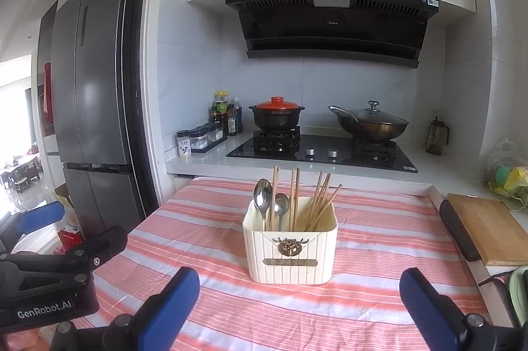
Pretend the robot grabs the wooden cutting board located at (501, 241) and brings it to the red-lidded pot located at (277, 114). Does the gripper carry it left or right in the frame?

Left.

Which direction, right or left, gets the fridge located at (116, 203) over to the red-lidded pot located at (277, 114)?

Right.

Is the width of the red-lidded pot located at (277, 114) greater than 30 centimeters?

No.

As seen in the frame, should the red-lidded pot located at (277, 114) be carried up or down to reach the fridge located at (116, 203)?

Down.

In the image, does the wooden cutting board located at (501, 241) appear up or down from the red-lidded pot located at (277, 114)?

Down.

Would carrying the fridge located at (116, 203) to the wooden cutting board located at (501, 241) move it farther from the camera or closer to the camera?

Closer.

which direction in depth does the wooden cutting board located at (501, 241) travel to get to the red-lidded pot located at (277, 114): farther from the camera or closer to it?

Farther.

